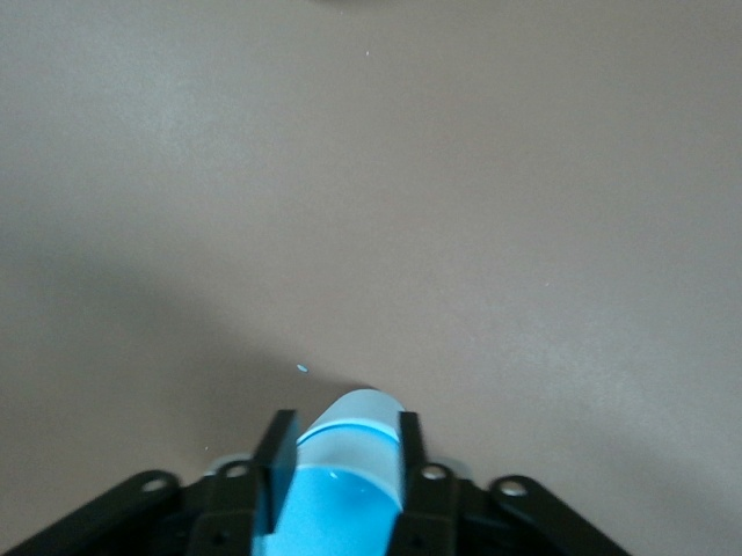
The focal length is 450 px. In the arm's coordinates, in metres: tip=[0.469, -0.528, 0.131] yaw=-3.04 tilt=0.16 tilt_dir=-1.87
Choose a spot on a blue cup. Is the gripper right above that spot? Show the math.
Blue cup: pixel (348, 462)
Going straight down, the gripper lands at: (346, 452)
Offset right in the image ~ 0.000 m
Offset up in the image ~ 0.001 m
Image right, in the arm's axes = (cos(yaw), sin(yaw)) = (cos(-3.04), sin(-3.04)) = (-0.995, -0.101)
Image up, in the arm's axes = (-sin(yaw), cos(yaw)) = (0.101, -0.995)
Move = offset right * image right + offset up * image up = 0.000 * (-0.995, -0.101) + 0.001 * (0.101, -0.995) = (0.000, -0.001) m
New position = tip + move = (0.469, -0.528) + (0.000, -0.001) = (0.469, -0.529) m
Length of the move = sqrt(0.000**2 + (-0.001)**2) = 0.001 m
Lined up (within 0.02 m)? 0.001 < 0.02, so yes
